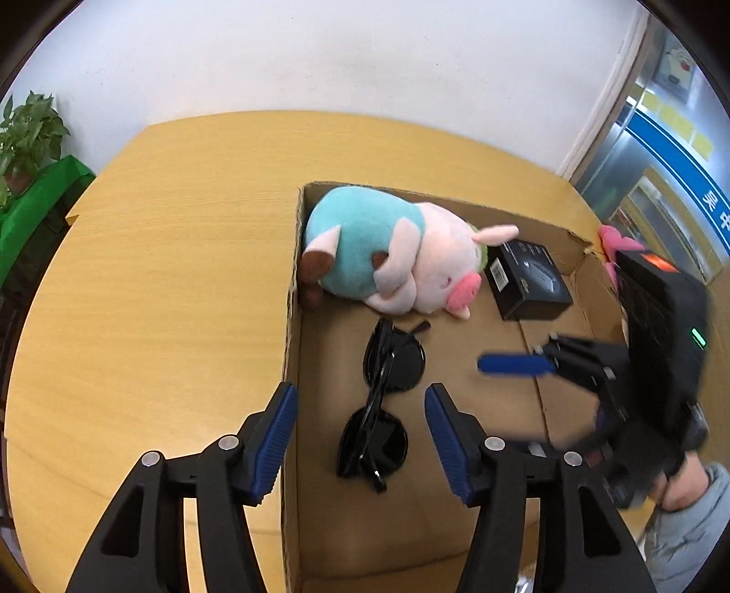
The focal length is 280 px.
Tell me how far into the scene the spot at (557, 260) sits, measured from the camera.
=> Approximately 14.6 in.
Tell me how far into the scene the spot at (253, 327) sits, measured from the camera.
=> Approximately 10.5 in.
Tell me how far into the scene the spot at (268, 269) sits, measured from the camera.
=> Approximately 12.1 in.
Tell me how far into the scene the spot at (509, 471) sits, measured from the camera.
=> Approximately 2.4 in.
